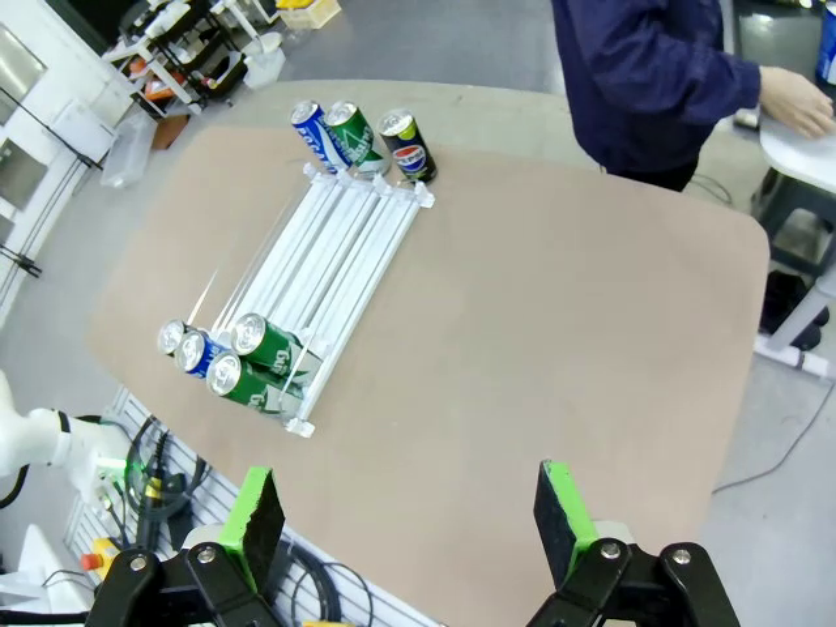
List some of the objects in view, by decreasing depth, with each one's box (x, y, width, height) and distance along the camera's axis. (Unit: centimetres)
clear plastic bin: [101, 112, 56, 76]; 264.0 cm
white bucket: [243, 33, 43, 57]; 258.7 cm
white can rack: [212, 163, 223, 275]; 67.6 cm
blue soda can: [290, 101, 61, 73]; 63.8 cm
green soda can: [325, 101, 66, 78]; 63.3 cm
black pepsi can: [378, 110, 60, 73]; 59.2 cm
blue soda can: [175, 329, 50, 50]; 52.3 cm
green soda can: [231, 314, 90, 73]; 49.6 cm
green soda can: [206, 351, 97, 64]; 49.2 cm

